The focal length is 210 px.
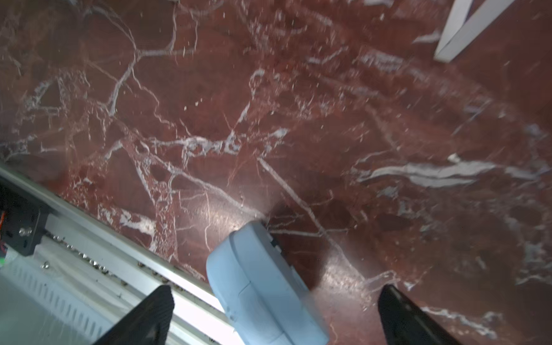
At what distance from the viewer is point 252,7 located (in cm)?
22.4

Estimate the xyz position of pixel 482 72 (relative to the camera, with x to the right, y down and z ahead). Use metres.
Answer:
(0.168, -0.076, 0.174)

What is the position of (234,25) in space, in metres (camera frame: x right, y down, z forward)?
(-0.045, -0.148, 0.229)

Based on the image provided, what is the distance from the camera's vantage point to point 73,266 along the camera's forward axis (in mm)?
270

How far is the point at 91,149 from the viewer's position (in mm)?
273

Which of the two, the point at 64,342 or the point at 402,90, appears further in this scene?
the point at 64,342

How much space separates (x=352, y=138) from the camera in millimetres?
197

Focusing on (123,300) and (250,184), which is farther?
(123,300)

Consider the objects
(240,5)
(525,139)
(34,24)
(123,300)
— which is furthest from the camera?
(34,24)

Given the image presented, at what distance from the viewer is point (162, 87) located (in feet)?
0.818

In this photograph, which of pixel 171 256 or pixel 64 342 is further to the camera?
pixel 64 342

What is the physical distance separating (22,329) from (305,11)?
521mm

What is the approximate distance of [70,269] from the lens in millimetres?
270

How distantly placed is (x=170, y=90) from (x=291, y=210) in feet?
0.621

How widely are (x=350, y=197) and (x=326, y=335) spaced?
10.6cm

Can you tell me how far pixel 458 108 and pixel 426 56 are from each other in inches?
1.93

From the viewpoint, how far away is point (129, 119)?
26.0 centimetres

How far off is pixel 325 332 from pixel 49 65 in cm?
45.1

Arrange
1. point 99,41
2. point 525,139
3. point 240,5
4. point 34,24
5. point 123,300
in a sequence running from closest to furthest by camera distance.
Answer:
point 525,139
point 240,5
point 123,300
point 99,41
point 34,24

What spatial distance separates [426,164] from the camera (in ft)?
0.597

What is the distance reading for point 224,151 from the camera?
22.8 cm

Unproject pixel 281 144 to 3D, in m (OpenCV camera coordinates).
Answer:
(0.006, -0.026, 0.213)

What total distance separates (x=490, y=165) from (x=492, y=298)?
0.098m
